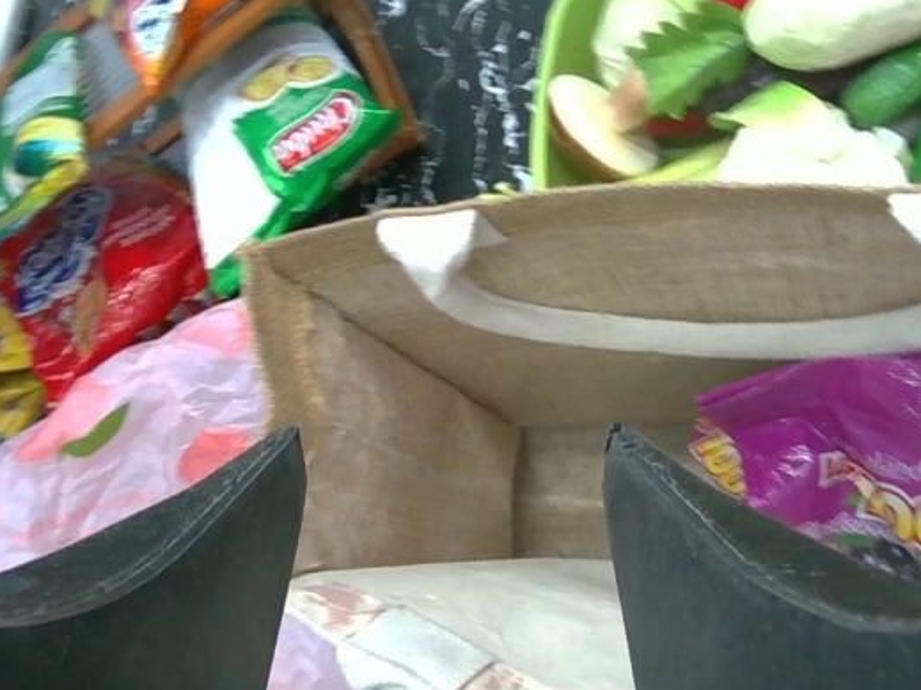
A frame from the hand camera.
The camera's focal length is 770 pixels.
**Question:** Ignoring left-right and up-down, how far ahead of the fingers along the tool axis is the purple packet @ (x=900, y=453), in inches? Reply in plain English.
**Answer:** Along the tool axis, the purple packet @ (x=900, y=453) sits beyond the tool tip by 2.7 in.

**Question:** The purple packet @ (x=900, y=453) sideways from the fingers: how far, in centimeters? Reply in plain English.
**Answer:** The lateral move that lines the hand up with the purple packet @ (x=900, y=453) is 16.6 cm to the right.

